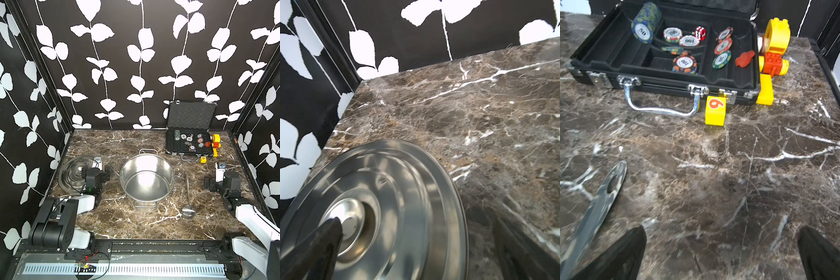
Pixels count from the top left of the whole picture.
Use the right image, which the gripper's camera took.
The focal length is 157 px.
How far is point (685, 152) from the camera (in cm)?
21.4
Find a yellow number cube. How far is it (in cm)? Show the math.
Position in the image: (715, 110)
Edges: (705, 108), (725, 110)
Apparent span = √((725 - 705)² + (110 - 108)²) = 20 px
True span ≈ 2.8 cm
Distance from the camera = focal length × true span / apparent span = 157 × 2.8 / 20 = 22.0 cm
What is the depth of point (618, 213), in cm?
17.2
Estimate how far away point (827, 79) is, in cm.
32.4
